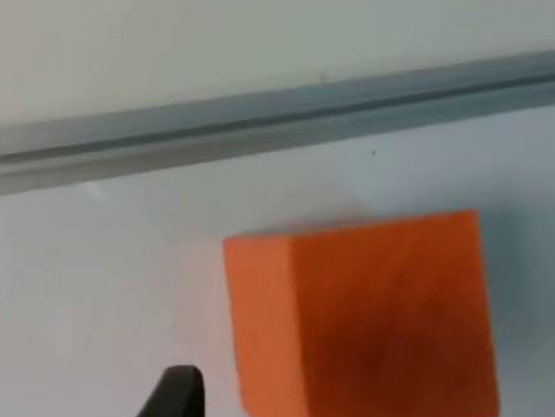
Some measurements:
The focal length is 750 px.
What's the difference between how far the surface at (536, 234) is and how far the surface at (21, 148) is from the camera? Reply in plain English.
That's about 58 millimeters.

Which sits further from the lens, the orange cube near (362, 329) or the surface at (366, 48)? Reply in plain English.
The surface at (366, 48) is the farther one.

The surface at (72, 192) and the orange cube near (362, 329): distance? Reply in plain English.
The distance is about 88 millimeters.

Using depth, how far is the surface at (470, 341) from the surface at (252, 263)? Reply in plain English.
Close to 56 millimeters.

Give the depth of the surface at (252, 263) relative to the camera. Reply in plain English.
192 millimeters, roughly.

Is the surface at (115, 71) or the surface at (470, 341) the nearer one? Reply in plain English.
The surface at (470, 341) sits closer.

Is the surface at (72, 192) at less than 390 millimeters from the camera? Write 1 for yes and 0 for no.
1

